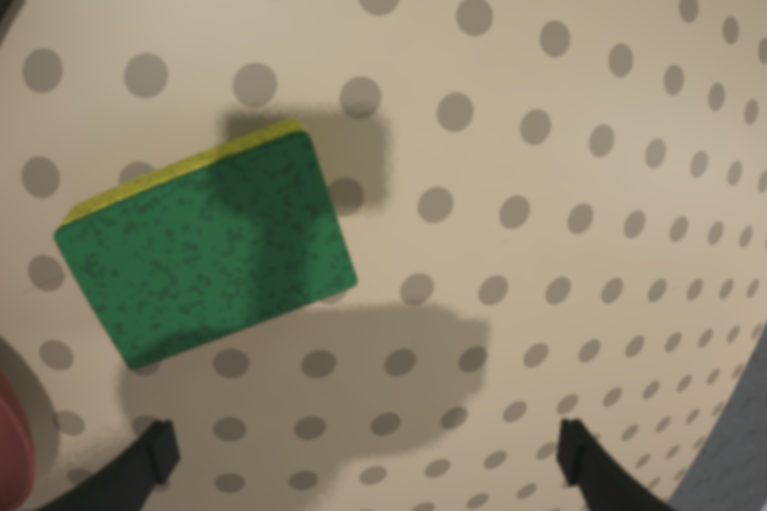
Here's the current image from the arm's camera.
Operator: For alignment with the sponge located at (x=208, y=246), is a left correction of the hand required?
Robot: yes
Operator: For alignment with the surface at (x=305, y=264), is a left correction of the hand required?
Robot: yes
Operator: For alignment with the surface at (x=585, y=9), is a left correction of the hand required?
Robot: no
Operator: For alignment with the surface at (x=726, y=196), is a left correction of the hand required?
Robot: no
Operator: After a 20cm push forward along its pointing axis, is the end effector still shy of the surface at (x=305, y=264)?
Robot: no
